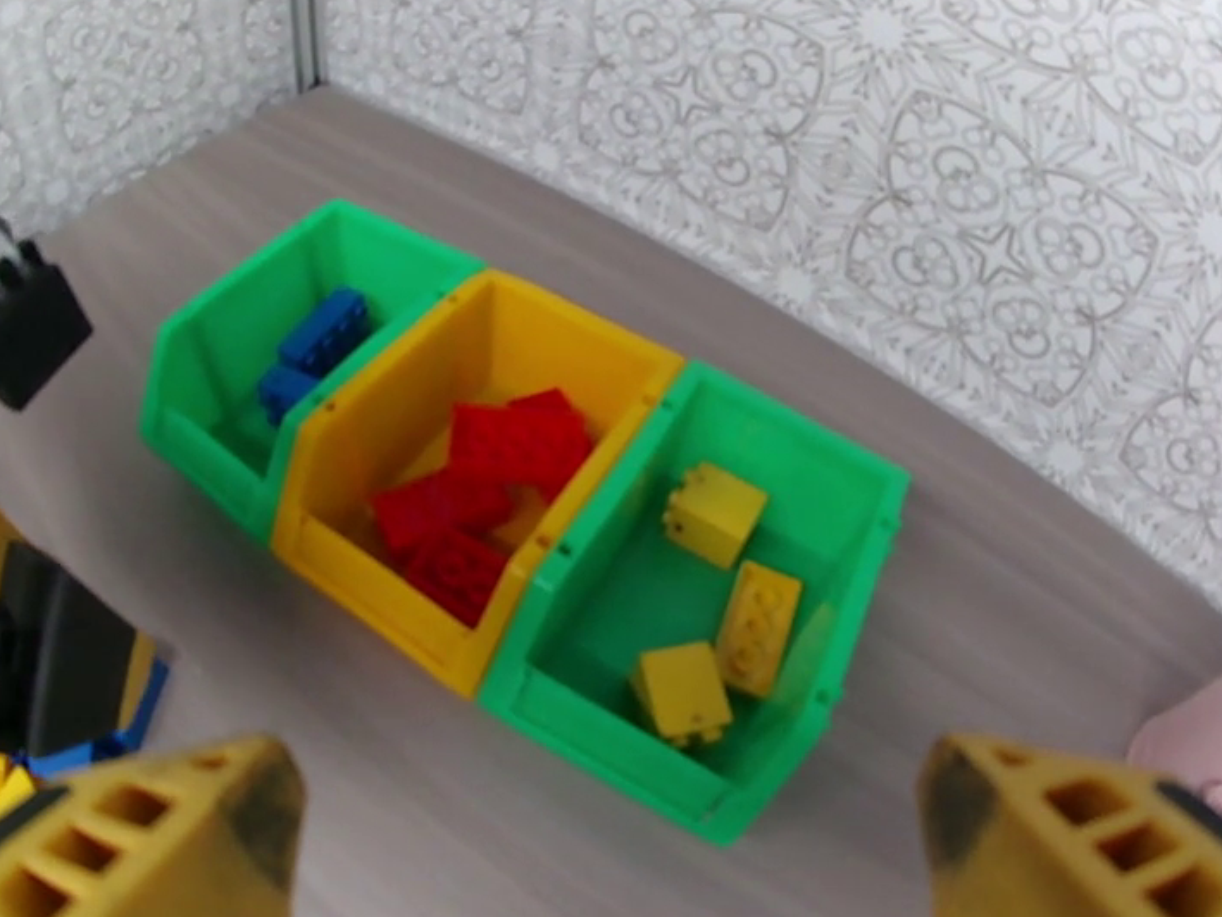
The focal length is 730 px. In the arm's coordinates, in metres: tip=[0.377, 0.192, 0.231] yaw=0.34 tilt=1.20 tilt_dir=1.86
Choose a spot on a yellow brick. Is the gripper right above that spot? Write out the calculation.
Yellow brick: pixel (757, 624)
Going straight down, the gripper lands at: (569, 897)
Gap right in the picture: about 0.086 m
Gap up in the picture: about 0.129 m
Picture right, in the arm's axes = (cos(yaw), sin(yaw)) = (cos(0.34), sin(0.34)) = (0.943, 0.333)
Picture up, in the arm's axes = (-sin(yaw), cos(yaw)) = (-0.333, 0.943)
Move = gap right * picture right + gap up * picture up = 0.086 * (0.943, 0.333) + 0.129 * (-0.333, 0.943) = (0.038, 0.150) m
New position = tip + move = (0.377, 0.192) + (0.038, 0.150) = (0.415, 0.342) m
Distance to move = sqrt(0.038^2 + 0.150^2) = 0.155 m
Lined up (within 0.02 m)? 0.155 >= 0.02, so no
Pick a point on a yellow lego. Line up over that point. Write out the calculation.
Yellow lego: pixel (714, 511)
Going straight down, the gripper lands at: (569, 897)
Gap right in the picture: about 0.063 m
Gap up in the picture: about 0.179 m
Picture right, in the arm's axes = (cos(yaw), sin(yaw)) = (cos(0.34), sin(0.34)) = (0.943, 0.333)
Picture up, in the arm's axes = (-sin(yaw), cos(yaw)) = (-0.333, 0.943)
Move = gap right * picture right + gap up * picture up = 0.063 * (0.943, 0.333) + 0.179 * (-0.333, 0.943) = (0.000, 0.190) m
New position = tip + move = (0.377, 0.192) + (0.000, 0.190) = (0.377, 0.382) m
Distance to move = sqrt(0.000^2 + 0.190^2) = 0.190 m
Lined up before moving (within 0.02 m)? 0.190 >= 0.02, so no
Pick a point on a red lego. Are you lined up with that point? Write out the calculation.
Red lego: pixel (442, 500)
Going straight down, the gripper lands at: (569, 897)
Gap right in the picture: about -0.067 m
Gap up in the picture: about 0.180 m
Picture right, in the arm's axes = (cos(yaw), sin(yaw)) = (cos(0.34), sin(0.34)) = (0.943, 0.333)
Picture up, in the arm's axes = (-sin(yaw), cos(yaw)) = (-0.333, 0.943)
Move = gap right * picture right + gap up * picture up = -0.067 * (0.943, 0.333) + 0.180 * (-0.333, 0.943) = (-0.123, 0.147) m
New position = tip + move = (0.377, 0.192) + (-0.123, 0.147) = (0.254, 0.339) m
Distance to move = sqrt((-0.123)^2 + 0.147^2) = 0.192 m
Lined up (within 0.02 m)? 0.192 >= 0.02, so no
